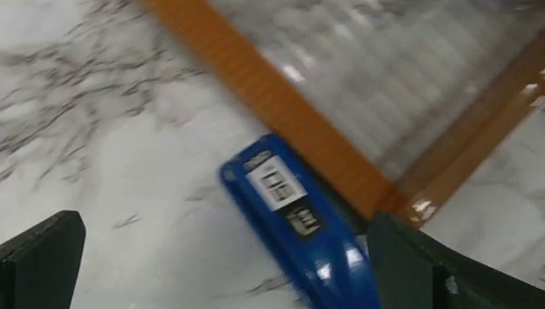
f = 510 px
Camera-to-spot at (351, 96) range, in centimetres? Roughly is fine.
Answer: 24 cm.
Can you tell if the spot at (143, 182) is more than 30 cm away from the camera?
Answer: No.
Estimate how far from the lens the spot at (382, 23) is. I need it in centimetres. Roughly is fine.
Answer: 24 cm.
